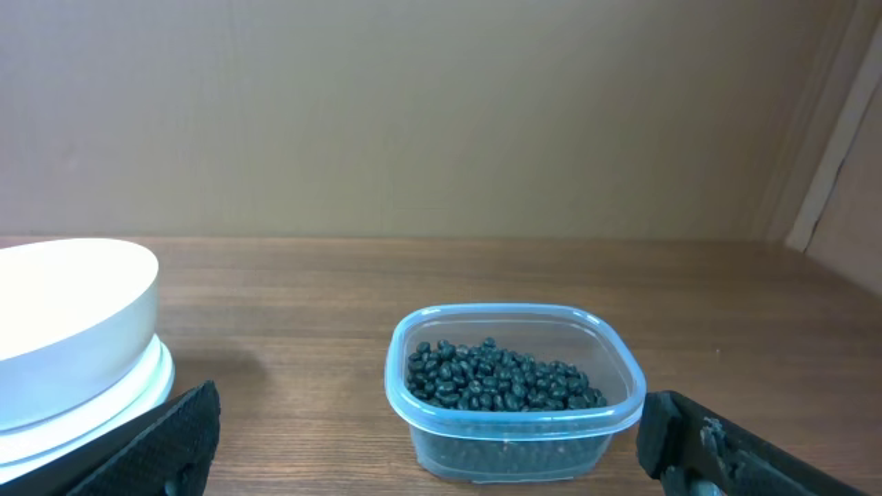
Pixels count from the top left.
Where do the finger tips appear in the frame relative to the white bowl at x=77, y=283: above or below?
below
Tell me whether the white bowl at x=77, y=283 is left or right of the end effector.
left
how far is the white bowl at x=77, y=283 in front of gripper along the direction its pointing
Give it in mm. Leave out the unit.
244
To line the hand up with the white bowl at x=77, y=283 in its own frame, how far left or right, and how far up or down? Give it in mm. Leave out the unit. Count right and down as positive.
-296, 106
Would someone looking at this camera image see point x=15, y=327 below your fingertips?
no
